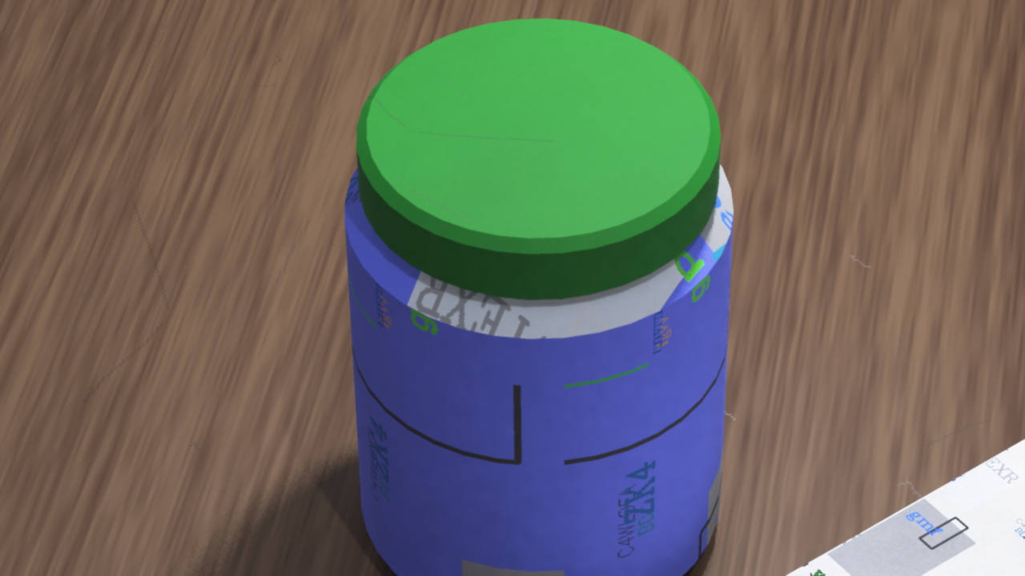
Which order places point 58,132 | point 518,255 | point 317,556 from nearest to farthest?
point 518,255 < point 317,556 < point 58,132

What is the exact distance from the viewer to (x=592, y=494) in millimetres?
641

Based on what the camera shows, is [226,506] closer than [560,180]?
No

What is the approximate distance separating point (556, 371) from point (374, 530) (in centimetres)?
7.7

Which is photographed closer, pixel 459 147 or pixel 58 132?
pixel 459 147

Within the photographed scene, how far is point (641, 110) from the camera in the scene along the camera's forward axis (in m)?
0.628

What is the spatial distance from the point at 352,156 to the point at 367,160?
0.161 m

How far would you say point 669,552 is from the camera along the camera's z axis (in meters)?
0.664

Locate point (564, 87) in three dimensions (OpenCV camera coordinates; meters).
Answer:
(0.010, -0.038, 0.633)

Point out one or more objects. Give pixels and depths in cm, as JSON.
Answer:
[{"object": "jar", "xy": [539, 306], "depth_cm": 61.2}]

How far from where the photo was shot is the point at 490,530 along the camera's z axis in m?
0.648

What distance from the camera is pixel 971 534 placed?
67.5 cm

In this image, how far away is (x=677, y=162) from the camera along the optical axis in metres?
0.617

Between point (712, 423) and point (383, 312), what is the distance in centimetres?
7.3

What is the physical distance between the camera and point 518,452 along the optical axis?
2.072 feet

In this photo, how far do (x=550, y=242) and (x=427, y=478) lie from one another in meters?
0.067

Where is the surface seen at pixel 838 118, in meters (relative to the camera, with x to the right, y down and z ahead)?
(0.076, -0.040, 0.788)

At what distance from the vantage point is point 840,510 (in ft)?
2.280
